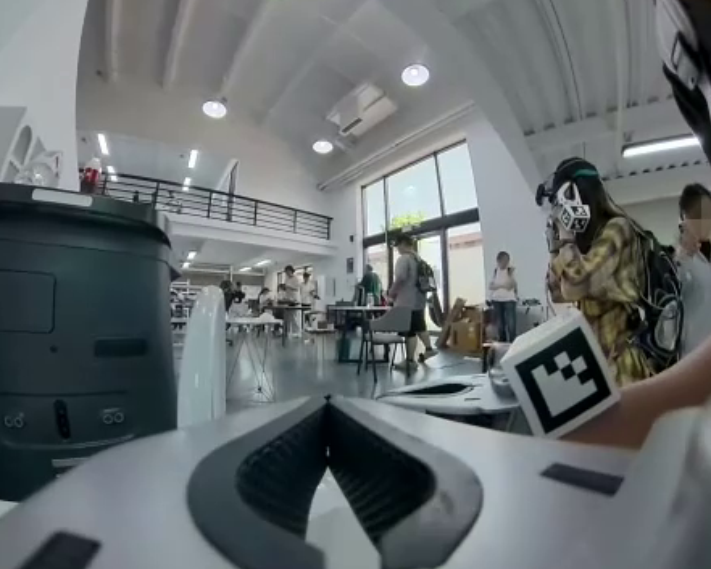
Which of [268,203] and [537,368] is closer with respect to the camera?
[537,368]

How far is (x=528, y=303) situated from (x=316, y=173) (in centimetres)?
578.0

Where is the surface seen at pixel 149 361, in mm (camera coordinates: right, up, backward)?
(-471, -185, -432)

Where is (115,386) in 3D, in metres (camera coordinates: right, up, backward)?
(-0.505, -0.226, -0.352)

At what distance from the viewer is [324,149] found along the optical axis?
538.7 cm

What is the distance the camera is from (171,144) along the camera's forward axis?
12.250 ft

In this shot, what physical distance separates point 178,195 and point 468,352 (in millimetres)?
6334

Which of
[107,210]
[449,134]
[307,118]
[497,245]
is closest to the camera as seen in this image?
[107,210]

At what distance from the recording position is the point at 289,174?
18.735ft

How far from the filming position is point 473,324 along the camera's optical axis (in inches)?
148.60

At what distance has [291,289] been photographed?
4828 mm

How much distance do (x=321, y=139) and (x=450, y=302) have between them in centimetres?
475.6

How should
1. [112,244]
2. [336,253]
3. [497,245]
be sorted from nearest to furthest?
[112,244] < [497,245] < [336,253]

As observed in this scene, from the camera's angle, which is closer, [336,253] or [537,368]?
[537,368]

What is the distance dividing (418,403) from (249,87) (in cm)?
595.4

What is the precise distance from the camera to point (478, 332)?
3.706 metres

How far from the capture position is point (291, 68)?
11.758ft

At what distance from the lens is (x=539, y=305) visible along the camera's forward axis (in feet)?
10.494

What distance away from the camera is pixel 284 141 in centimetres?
546.8

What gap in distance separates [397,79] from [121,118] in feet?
18.184

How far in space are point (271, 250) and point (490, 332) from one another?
4912 millimetres

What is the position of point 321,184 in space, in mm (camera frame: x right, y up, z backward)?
(-882, 2739, -6291)
